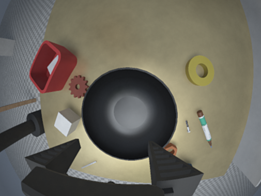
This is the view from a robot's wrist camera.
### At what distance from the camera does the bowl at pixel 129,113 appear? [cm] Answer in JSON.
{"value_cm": 24.8}

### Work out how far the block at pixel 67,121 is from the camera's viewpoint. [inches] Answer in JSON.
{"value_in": 8.9}

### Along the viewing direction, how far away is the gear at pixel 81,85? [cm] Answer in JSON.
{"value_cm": 24.7}

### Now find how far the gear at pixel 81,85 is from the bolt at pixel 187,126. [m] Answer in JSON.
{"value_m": 0.270}

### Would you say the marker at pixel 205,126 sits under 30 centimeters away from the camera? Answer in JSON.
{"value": true}

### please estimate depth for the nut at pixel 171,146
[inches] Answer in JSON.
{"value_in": 9.2}

